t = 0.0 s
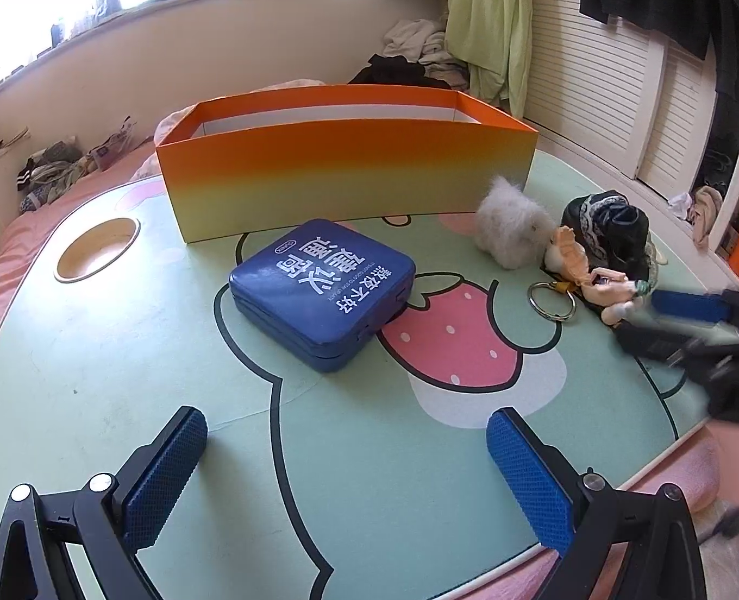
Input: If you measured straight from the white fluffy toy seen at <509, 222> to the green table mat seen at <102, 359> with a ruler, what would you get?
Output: 21.7 centimetres
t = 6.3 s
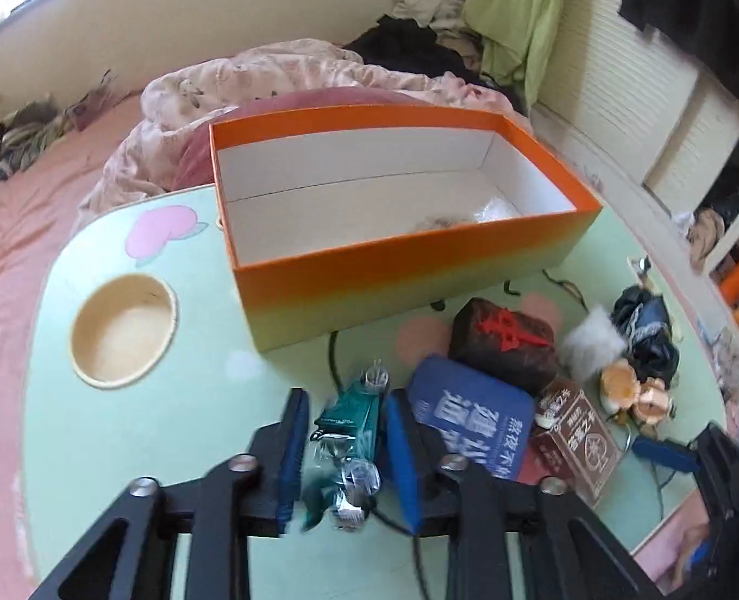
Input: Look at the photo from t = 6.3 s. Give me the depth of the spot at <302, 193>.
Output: 22.0 centimetres
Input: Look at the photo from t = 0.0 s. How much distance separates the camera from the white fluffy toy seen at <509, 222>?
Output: 16.3 centimetres
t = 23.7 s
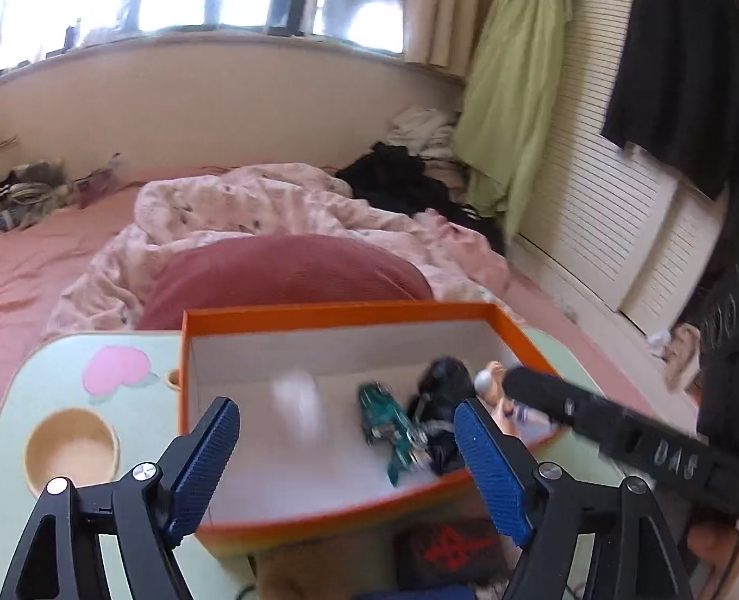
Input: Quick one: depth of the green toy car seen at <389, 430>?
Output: 19.6 centimetres
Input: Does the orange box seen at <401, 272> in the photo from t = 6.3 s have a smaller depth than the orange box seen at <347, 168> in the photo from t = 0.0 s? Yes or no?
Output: Yes
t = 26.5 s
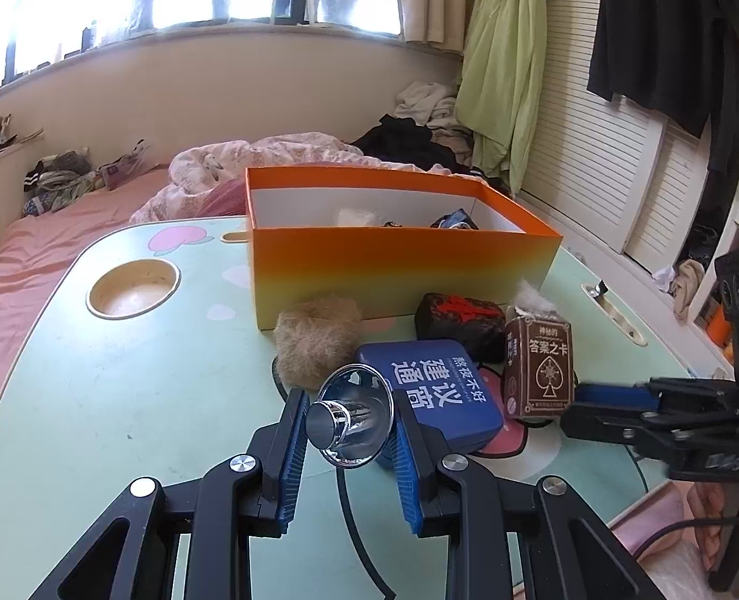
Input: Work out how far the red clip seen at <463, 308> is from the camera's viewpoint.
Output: 19.2 centimetres
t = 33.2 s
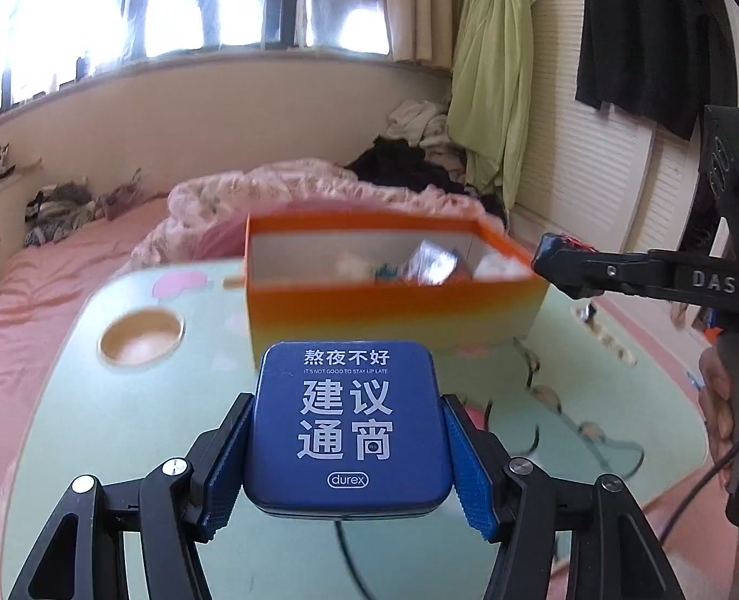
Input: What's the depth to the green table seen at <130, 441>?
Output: 14.7 centimetres
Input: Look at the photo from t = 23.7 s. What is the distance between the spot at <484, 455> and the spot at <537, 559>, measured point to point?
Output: 4.2 centimetres
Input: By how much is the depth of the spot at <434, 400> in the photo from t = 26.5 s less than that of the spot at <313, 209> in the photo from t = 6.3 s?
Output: 6.8 centimetres
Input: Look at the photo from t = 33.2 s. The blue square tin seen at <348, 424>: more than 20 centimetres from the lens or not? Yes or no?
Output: No
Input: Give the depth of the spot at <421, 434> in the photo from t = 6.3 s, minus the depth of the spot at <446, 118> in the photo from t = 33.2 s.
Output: -102.9 centimetres
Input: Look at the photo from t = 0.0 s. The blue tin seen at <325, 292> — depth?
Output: 12.9 centimetres
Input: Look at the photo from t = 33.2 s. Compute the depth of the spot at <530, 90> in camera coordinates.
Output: 87.7 centimetres
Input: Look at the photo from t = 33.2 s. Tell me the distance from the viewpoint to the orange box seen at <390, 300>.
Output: 20.7 centimetres
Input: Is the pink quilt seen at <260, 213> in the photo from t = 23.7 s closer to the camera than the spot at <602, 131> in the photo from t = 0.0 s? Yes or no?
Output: Yes
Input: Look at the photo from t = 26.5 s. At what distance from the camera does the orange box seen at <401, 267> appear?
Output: 19.2 centimetres
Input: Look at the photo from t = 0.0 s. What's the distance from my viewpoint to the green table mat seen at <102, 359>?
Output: 11.8 centimetres
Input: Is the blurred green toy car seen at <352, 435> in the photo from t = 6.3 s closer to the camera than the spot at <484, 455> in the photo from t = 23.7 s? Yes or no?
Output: No
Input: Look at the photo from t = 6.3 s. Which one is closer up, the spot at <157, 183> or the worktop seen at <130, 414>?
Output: The worktop seen at <130, 414>
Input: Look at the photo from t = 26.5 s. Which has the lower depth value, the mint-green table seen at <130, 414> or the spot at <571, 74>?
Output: The mint-green table seen at <130, 414>
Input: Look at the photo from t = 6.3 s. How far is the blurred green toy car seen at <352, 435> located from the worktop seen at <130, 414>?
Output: 10.8 centimetres
